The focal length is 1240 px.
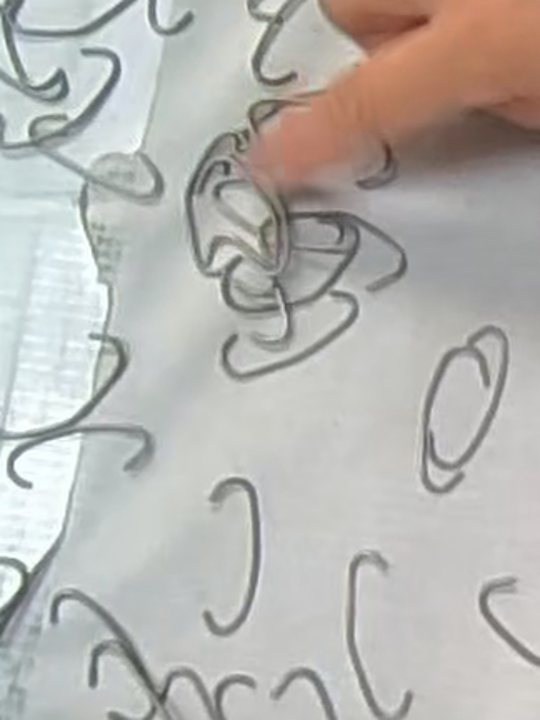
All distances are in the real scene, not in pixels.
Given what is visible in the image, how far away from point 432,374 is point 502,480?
0.103 ft

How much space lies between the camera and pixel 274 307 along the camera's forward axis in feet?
1.039

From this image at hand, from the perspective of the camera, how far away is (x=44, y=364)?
0.324 meters

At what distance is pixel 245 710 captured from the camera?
308mm

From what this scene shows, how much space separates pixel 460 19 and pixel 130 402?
128 millimetres

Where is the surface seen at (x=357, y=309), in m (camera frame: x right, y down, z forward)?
(0.022, -0.013, 0.314)

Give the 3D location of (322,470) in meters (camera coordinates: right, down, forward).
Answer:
(0.013, 0.027, 0.310)

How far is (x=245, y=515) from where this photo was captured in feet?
1.020

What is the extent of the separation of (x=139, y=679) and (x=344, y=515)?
6.2 cm

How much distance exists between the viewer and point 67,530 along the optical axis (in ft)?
1.042

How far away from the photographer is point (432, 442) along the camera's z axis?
30.8cm

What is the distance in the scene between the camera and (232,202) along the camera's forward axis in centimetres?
32.0

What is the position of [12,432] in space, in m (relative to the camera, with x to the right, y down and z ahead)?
(-0.063, 0.017, 0.323)

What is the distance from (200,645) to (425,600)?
0.055 metres

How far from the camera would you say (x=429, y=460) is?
30.8 centimetres

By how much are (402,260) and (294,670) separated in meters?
0.103

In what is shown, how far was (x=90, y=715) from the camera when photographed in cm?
31.3
